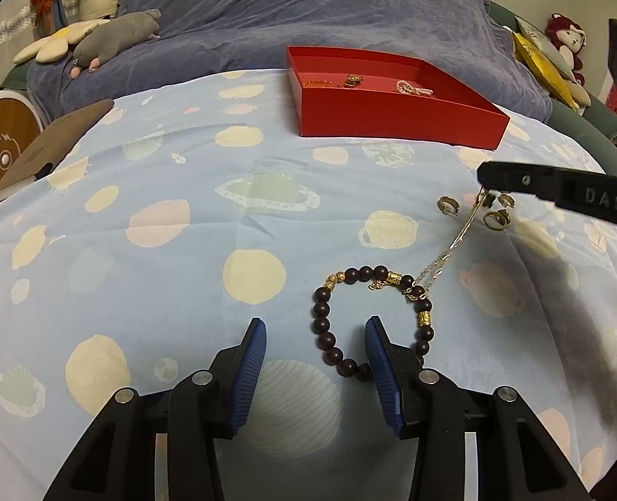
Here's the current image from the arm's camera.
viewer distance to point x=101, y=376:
9.9 centimetres
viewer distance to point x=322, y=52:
35.6 centimetres
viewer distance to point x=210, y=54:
64.7 centimetres
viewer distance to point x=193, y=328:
12.2 centimetres
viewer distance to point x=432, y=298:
13.9 centimetres
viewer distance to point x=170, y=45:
64.4 centimetres
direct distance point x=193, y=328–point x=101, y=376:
6.1 centimetres
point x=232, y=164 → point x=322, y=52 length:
30.3 centimetres
